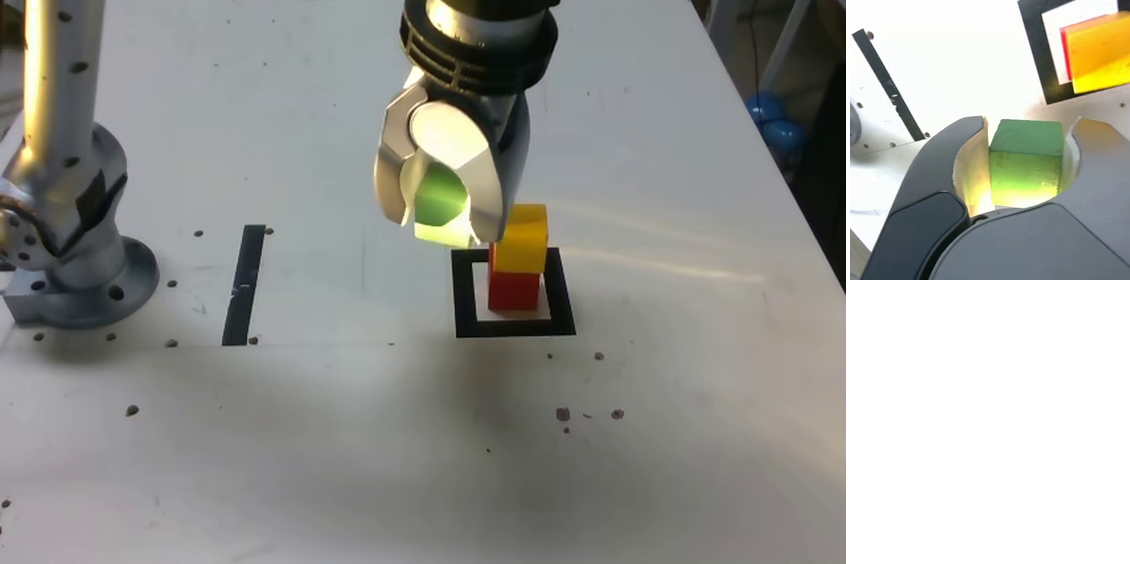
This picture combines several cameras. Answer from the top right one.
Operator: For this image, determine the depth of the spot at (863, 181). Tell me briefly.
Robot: Approximately 399 mm.
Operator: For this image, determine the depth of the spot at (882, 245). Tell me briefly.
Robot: Approximately 62 mm.
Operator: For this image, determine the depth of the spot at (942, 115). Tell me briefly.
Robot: Approximately 291 mm.
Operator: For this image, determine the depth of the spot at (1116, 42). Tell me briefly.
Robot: Approximately 140 mm.
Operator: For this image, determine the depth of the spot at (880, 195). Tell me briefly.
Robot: Approximately 408 mm.
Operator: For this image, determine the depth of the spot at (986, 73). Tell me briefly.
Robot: Approximately 251 mm.
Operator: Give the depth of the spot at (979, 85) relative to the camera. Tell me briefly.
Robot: It's roughly 260 mm from the lens.
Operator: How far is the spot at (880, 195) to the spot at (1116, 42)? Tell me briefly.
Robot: About 417 mm, straight-line.
